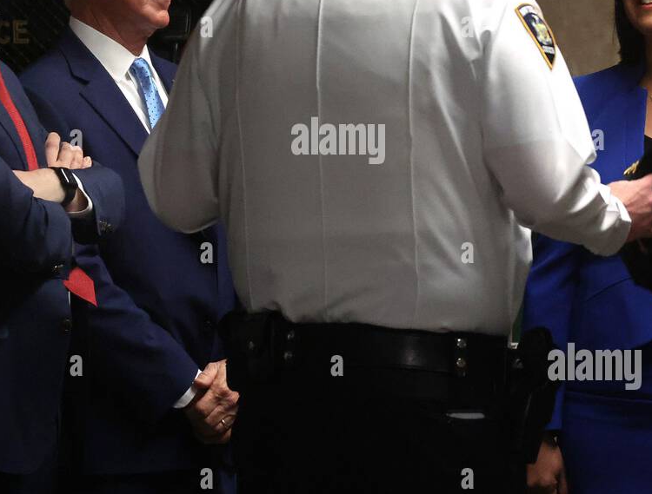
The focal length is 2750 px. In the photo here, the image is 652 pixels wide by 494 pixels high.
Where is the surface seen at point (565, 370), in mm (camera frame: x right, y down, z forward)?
(492, 253, 5650)

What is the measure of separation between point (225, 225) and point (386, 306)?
461mm

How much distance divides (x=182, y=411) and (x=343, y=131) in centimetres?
155

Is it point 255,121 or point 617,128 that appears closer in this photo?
point 255,121

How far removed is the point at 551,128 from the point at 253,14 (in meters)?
0.57

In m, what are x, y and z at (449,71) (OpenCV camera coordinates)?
(0.21, -0.29, 4.57)

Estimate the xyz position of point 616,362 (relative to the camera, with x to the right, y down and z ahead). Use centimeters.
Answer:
(60, 24, 563)

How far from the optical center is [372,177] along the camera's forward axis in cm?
464

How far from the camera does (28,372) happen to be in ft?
18.4

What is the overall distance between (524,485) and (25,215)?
47.3 inches

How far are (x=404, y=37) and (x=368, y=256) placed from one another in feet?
1.25

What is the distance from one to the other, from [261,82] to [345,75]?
18 centimetres

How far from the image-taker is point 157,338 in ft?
19.0

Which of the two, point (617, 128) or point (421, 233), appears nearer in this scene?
point (421, 233)

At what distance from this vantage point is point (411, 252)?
15.3 ft

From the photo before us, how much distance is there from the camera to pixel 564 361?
5.62m

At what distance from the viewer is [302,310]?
15.5 ft

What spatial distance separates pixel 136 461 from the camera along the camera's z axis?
5850 millimetres

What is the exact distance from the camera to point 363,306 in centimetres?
468

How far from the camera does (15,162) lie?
5.56m

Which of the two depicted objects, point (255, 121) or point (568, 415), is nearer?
point (255, 121)
